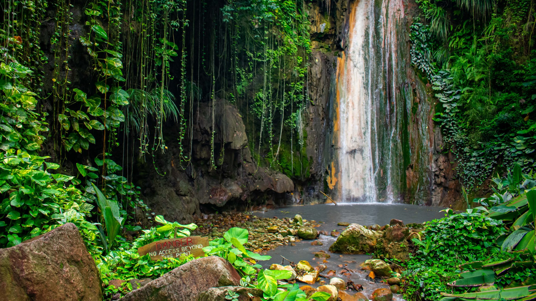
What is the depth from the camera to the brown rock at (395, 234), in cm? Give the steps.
Edge pixels: (385, 233), (408, 233)
Physical size across the view ≈ 33.6 cm
Size in the image = 408 - 385 = 23 px
Focal length ≈ 340 px
Depth = focal length · physical size / size in the image = 340 · 33.6 / 23 = 496.7 cm
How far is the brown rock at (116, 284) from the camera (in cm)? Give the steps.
Edge pixels: (108, 281), (125, 281)
Physical size across the view ≈ 12.8 cm
Size in the image = 125 - 108 = 17 px
Depth = focal length · physical size / size in the image = 340 · 12.8 / 17 = 256.0 cm
